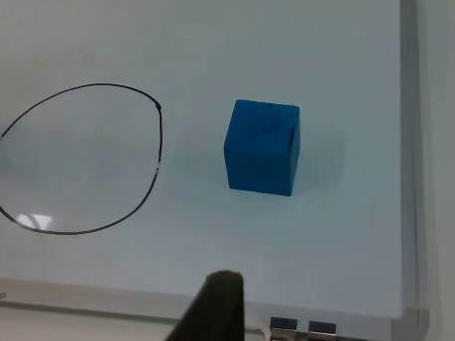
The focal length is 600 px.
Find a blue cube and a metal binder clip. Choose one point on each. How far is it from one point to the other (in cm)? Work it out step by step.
Blue cube: pixel (263, 134), depth ≈ 43.5 cm
Metal binder clip: pixel (283, 327), depth ≈ 39.4 cm
Difference in the image plane ≈ 12.8 cm
Depth difference = 43.5 − 39.4 = 4.1 cm
Distance = √(difference in the image plane² + depth difference²) = √(12.8² + 4.1²) = 13.4 cm
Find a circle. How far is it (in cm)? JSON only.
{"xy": [73, 168], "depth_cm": 49.2}
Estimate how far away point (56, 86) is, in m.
0.555
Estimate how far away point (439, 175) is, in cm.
47.7
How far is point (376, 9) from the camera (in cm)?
60.2
